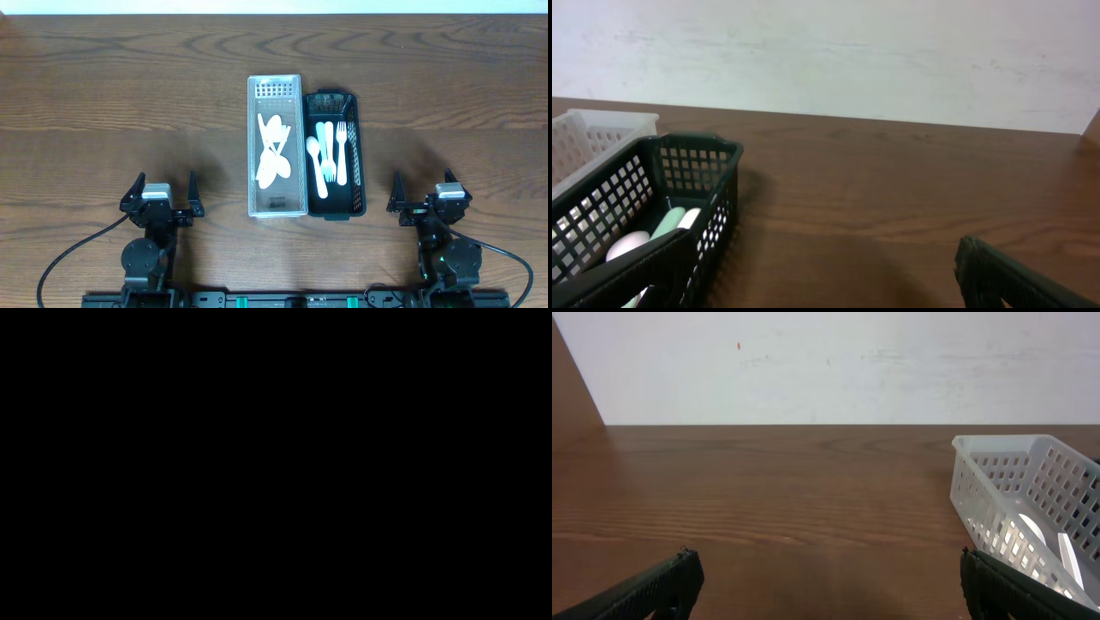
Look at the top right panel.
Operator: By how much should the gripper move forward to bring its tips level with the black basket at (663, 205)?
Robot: 21.6 centimetres
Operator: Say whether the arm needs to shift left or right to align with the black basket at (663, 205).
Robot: left
